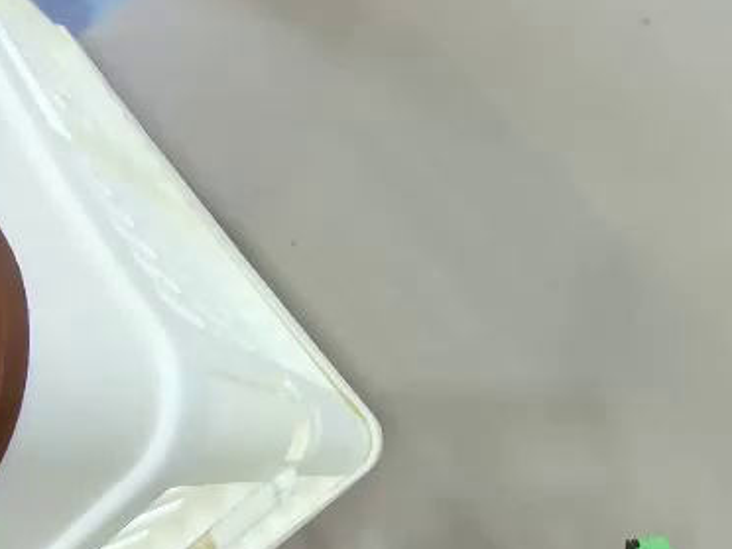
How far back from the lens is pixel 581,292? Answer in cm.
24.6cm
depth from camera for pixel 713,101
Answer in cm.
25.5cm
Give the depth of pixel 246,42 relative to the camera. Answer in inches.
11.7in
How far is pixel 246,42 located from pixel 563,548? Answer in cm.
24.1cm
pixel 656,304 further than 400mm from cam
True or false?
false
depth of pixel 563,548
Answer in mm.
224mm
